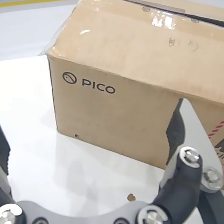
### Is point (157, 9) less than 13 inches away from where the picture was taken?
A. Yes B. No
A

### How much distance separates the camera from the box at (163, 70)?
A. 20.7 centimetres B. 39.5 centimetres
A

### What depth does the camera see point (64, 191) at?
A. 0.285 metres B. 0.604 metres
A

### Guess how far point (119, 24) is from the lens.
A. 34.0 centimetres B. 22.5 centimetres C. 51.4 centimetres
B

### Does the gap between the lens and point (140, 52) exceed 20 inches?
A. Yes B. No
B

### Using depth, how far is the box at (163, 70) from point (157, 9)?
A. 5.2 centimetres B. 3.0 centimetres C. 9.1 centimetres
C

